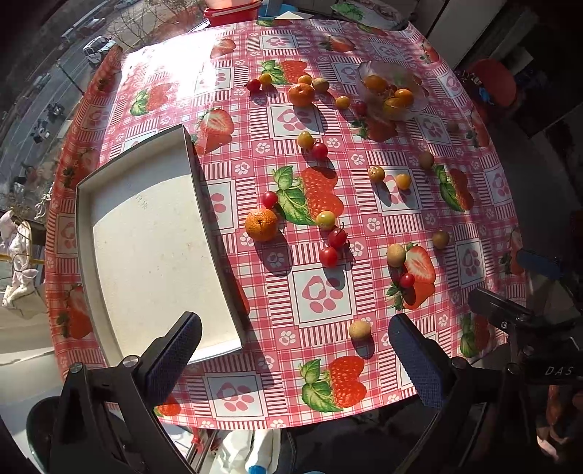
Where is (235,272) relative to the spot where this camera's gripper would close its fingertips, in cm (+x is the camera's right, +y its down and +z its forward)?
(-6.7, -0.8, 12.5)

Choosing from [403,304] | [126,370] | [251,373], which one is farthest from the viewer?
[403,304]

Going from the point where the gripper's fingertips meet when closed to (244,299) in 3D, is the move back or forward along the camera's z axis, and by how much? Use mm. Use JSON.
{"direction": "forward", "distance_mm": 121}

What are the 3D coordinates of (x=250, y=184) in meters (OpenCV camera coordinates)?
(-0.054, -0.081, 0.270)

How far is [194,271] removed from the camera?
0.814ft

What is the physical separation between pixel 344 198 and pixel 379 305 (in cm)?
14.1

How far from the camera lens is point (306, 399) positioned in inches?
9.36

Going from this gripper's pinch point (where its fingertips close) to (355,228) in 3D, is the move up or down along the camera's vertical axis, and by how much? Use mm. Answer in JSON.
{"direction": "up", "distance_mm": 61}

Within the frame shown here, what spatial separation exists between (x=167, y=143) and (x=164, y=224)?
0.112m

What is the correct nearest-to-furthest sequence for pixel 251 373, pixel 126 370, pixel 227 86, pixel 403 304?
pixel 126 370 → pixel 251 373 → pixel 403 304 → pixel 227 86

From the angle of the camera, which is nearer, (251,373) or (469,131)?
(251,373)

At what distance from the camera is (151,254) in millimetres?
246

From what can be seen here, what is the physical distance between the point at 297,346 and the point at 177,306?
152mm

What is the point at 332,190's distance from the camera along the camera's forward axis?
275mm

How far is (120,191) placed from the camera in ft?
0.825

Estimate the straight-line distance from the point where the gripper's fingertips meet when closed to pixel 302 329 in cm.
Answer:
13.5

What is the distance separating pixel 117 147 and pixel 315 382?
18.41 inches

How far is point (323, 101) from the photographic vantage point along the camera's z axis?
0.295 meters

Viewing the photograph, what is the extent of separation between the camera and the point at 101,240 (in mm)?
242

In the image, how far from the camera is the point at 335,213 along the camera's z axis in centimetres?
27.1

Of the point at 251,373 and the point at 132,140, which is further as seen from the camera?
the point at 132,140

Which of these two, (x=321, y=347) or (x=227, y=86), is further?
(x=227, y=86)

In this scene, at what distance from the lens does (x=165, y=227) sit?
0.824ft

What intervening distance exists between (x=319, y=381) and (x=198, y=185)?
28.5 centimetres

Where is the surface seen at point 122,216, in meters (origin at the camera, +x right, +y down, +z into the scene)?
(-0.241, -0.047, 0.248)

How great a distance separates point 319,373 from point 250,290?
0.434 feet

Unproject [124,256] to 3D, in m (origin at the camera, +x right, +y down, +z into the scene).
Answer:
(-0.230, 0.010, 0.242)
